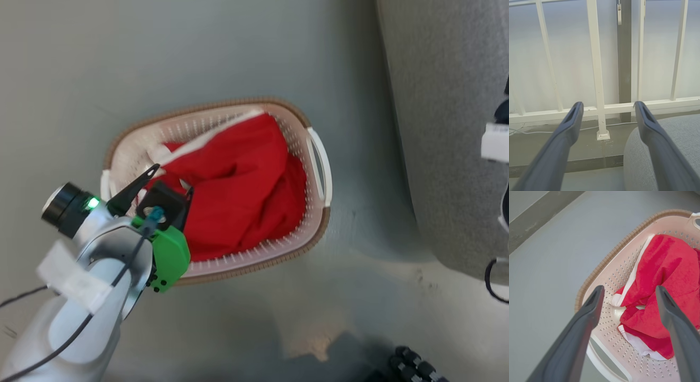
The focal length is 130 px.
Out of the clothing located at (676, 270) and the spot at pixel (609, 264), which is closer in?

the clothing located at (676, 270)

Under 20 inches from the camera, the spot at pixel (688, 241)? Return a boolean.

true

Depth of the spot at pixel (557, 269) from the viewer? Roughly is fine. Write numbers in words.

eighteen inches

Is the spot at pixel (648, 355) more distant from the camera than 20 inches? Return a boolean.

false

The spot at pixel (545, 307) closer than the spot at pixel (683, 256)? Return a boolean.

false

